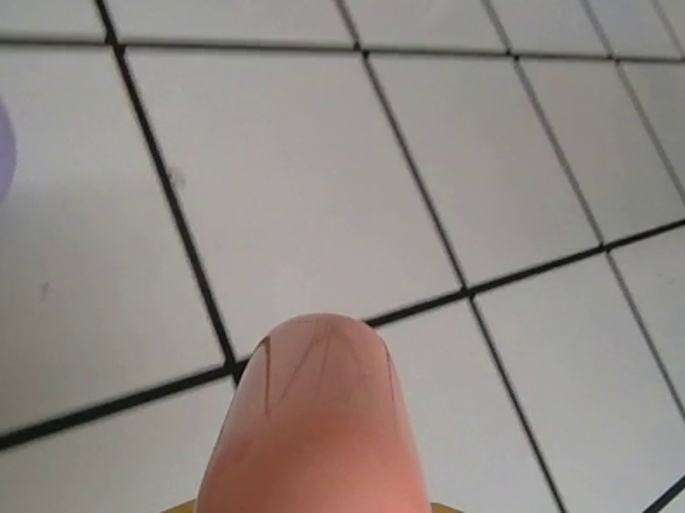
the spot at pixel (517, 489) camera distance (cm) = 22.2
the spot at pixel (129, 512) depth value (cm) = 14.9
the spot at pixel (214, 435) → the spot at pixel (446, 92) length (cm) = 17.8
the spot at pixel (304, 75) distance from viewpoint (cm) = 24.0
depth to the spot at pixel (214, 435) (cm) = 16.8
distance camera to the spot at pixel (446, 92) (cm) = 28.6
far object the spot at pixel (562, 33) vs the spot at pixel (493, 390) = spot at pixel (562, 33)
